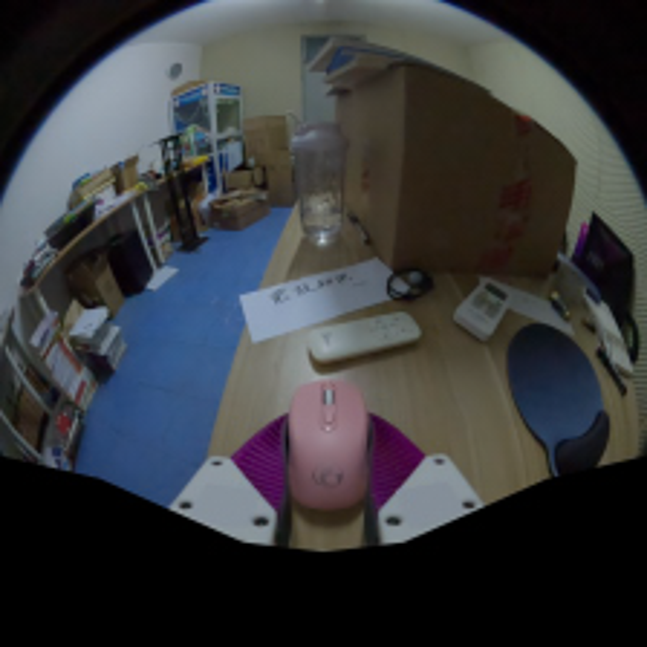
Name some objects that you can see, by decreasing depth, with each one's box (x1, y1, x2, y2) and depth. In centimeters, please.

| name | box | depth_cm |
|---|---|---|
| large cardboard box | [266, 150, 295, 208] | 244.9 |
| large cardboard box | [243, 116, 289, 165] | 224.9 |
| large cardboard box | [211, 191, 272, 231] | 215.3 |
| clear plastic bottle | [292, 121, 347, 246] | 30.6 |
| white paper sheet | [240, 260, 393, 344] | 30.4 |
| white calculator | [453, 280, 511, 341] | 27.8 |
| white power strip | [378, 453, 482, 543] | 6.8 |
| white power strip | [170, 456, 277, 546] | 6.8 |

